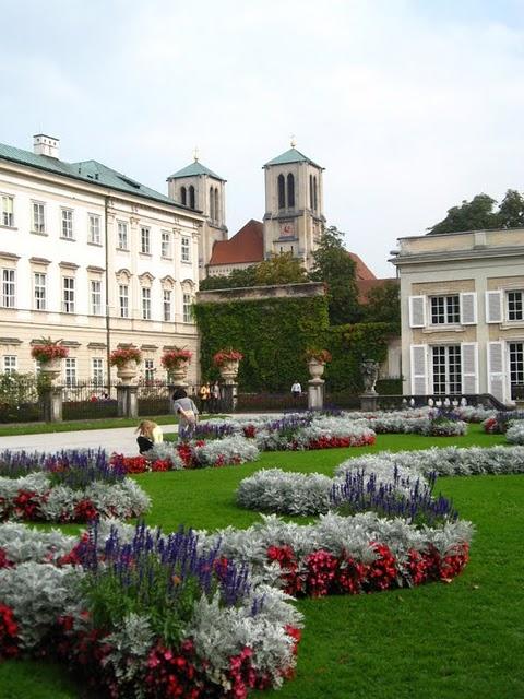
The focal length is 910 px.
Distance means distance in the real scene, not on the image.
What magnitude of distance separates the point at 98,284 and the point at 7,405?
1965 centimetres

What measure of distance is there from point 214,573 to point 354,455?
1137 centimetres

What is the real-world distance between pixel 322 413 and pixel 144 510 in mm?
16399

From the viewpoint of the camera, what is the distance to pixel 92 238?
160 feet

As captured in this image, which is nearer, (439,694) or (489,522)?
(439,694)

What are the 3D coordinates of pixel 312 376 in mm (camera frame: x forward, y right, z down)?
(40281, 2242, 1182)

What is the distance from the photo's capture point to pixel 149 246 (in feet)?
174

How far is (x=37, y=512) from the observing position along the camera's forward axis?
9.90 meters

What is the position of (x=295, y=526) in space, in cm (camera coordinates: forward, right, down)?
(718, 26, 140)

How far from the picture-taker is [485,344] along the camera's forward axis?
1644 inches

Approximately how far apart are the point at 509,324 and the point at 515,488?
30365 millimetres

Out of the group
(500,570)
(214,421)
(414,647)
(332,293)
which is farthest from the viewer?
(332,293)

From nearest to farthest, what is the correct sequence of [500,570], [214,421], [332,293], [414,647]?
[414,647]
[500,570]
[214,421]
[332,293]

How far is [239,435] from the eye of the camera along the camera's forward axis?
59.6 feet

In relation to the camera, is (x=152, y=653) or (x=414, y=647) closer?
(x=152, y=653)

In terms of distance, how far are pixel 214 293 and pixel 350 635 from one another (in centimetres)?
4669

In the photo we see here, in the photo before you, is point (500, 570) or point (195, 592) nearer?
point (195, 592)

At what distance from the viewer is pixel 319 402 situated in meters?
38.8

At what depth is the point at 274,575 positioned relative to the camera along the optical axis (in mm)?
6297

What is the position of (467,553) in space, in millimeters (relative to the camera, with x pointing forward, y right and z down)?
(7531, 1700, 1682)

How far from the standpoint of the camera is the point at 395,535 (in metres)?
7.16

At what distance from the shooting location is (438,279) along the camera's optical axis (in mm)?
43031

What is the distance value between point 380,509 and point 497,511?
2.96 meters
